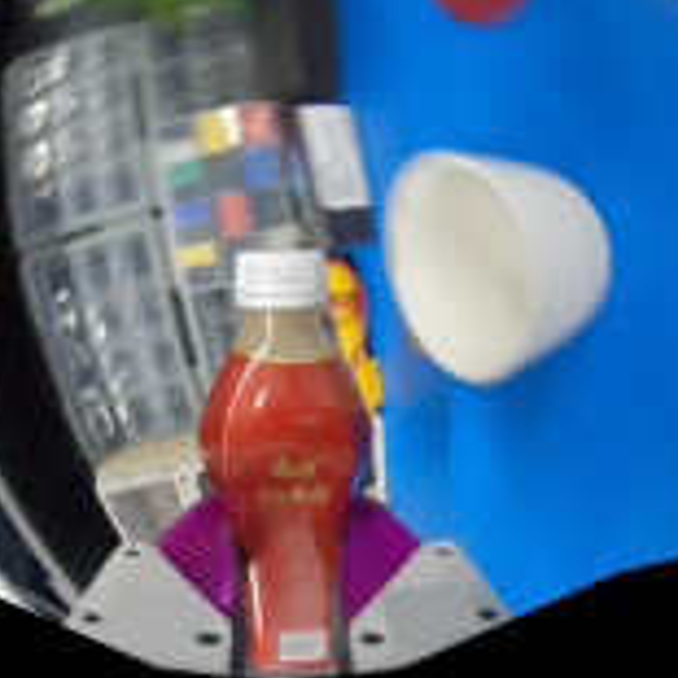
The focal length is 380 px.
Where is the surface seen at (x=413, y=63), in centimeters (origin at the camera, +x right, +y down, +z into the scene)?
(6.3, -19.8, 22.0)

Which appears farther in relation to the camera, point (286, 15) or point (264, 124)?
point (264, 124)

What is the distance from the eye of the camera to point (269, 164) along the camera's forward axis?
36.5cm

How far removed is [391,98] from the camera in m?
0.262

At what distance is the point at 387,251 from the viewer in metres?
0.354

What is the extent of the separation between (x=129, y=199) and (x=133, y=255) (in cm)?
6.8

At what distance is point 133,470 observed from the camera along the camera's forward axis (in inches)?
14.63

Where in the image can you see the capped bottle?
(282, 452)

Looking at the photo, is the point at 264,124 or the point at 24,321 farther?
the point at 24,321

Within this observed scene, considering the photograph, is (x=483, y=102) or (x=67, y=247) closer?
(x=483, y=102)

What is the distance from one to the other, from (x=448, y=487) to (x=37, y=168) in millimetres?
577

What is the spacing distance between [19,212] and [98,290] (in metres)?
0.148

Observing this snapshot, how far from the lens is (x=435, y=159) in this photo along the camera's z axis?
0.424 feet

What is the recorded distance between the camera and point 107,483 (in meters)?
0.347

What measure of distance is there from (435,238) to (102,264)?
38.2 centimetres

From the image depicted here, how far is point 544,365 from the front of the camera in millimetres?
206

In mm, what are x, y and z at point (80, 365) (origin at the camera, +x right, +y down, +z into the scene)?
(-314, 34, 392)

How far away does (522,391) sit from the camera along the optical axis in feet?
0.756
